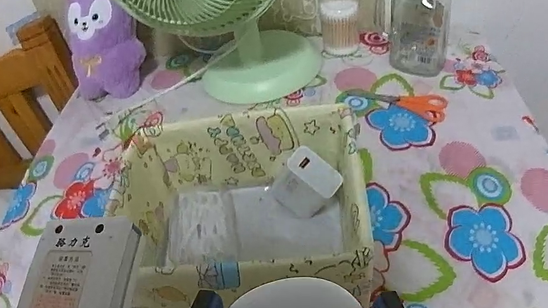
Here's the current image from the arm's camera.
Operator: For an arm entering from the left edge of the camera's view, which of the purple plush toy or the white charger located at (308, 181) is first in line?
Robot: the purple plush toy
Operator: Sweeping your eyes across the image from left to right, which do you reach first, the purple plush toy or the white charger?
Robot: the purple plush toy
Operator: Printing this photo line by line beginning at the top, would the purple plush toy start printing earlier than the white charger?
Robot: yes
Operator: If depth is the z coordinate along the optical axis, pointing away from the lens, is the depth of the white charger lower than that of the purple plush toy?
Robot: yes
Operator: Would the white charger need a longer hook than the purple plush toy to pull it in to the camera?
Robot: no
